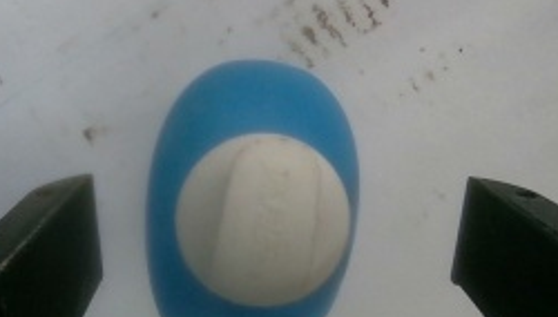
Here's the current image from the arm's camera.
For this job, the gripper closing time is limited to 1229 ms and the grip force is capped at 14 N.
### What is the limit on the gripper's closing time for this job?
The gripper closing time is limited to 1229 ms.

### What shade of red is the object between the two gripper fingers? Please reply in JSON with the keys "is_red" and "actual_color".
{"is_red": false, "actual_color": "blue, with an off-white round part"}

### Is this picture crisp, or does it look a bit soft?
It looks a bit soft and grainy, with fairly flat lighting.

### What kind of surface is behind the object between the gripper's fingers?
A whitish surface with dark specks and smudges

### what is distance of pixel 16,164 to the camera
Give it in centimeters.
Depth: 26.0 cm.

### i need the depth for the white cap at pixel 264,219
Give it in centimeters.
Close to 8.1 cm.

